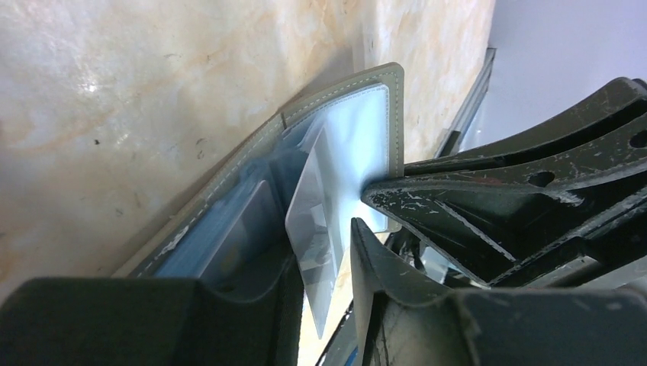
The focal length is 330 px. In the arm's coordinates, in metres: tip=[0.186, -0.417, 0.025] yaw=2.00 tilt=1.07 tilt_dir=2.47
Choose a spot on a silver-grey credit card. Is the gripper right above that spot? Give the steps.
Silver-grey credit card: at (314, 221)
Going straight down, the gripper lands at: (328, 225)
Offset right in the image ~ -0.018 m
Offset up in the image ~ 0.014 m
Image right, in the arm's axes = (cos(yaw), sin(yaw)) = (cos(2.00), sin(2.00)) = (-0.416, 0.909)
Image up, in the arm's axes = (-sin(yaw), cos(yaw)) = (-0.909, -0.416)
Move = offset right * image right + offset up * image up = -0.018 * (-0.416, 0.909) + 0.014 * (-0.909, -0.416) = (-0.005, -0.022) m
New position = tip + move = (0.186, -0.417) + (-0.005, -0.022) = (0.181, -0.439) m
Distance to move = sqrt((-0.005)**2 + (-0.022)**2) = 0.023 m
Lined up (within 0.02 m)? 0.023 >= 0.02, so no
